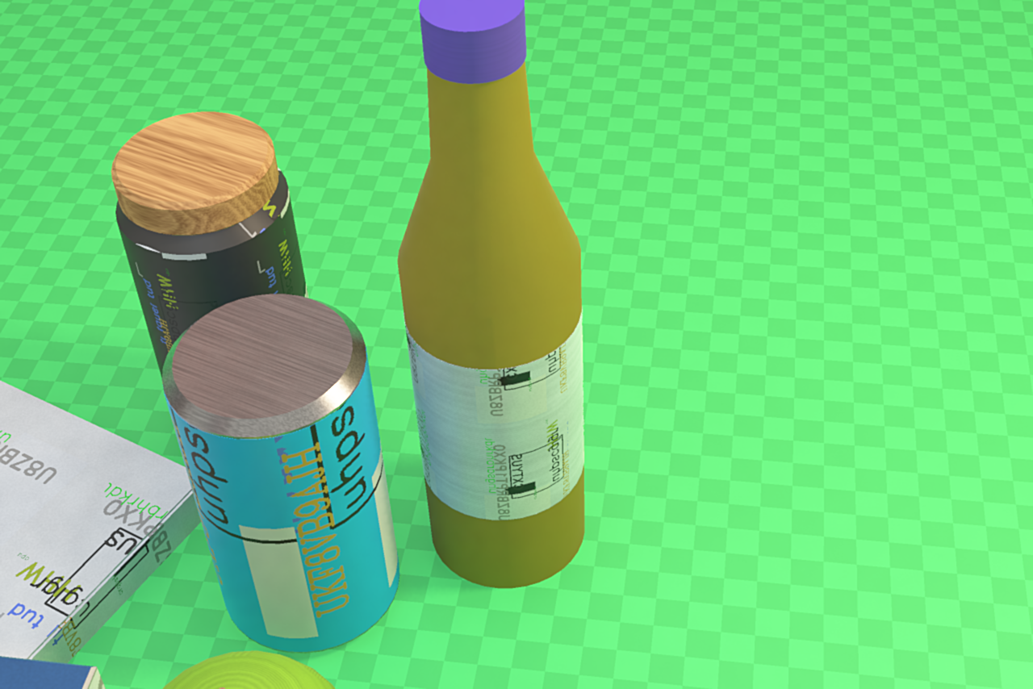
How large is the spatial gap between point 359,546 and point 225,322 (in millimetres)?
90

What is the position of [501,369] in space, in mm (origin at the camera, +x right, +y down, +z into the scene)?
(-5, 8, 481)

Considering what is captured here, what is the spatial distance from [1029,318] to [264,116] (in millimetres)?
399

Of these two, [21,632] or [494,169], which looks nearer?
[494,169]

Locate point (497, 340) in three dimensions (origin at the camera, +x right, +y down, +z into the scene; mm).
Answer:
(-6, -1, 472)

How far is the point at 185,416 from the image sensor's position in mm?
466

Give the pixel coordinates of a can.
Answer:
[286,469]

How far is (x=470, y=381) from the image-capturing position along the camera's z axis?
485 mm

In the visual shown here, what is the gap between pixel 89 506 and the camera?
57.3cm

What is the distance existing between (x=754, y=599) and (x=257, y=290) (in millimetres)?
215

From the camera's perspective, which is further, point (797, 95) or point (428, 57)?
point (797, 95)

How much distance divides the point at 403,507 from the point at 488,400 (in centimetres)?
11.6

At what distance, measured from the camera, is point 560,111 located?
78.4cm

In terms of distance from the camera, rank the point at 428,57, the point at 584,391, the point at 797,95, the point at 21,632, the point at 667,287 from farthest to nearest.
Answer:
the point at 797,95
the point at 667,287
the point at 584,391
the point at 21,632
the point at 428,57

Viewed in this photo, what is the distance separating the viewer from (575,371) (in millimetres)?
506

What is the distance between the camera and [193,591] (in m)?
0.56

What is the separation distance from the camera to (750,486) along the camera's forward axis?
0.59 metres

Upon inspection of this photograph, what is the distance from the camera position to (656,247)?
0.70 meters
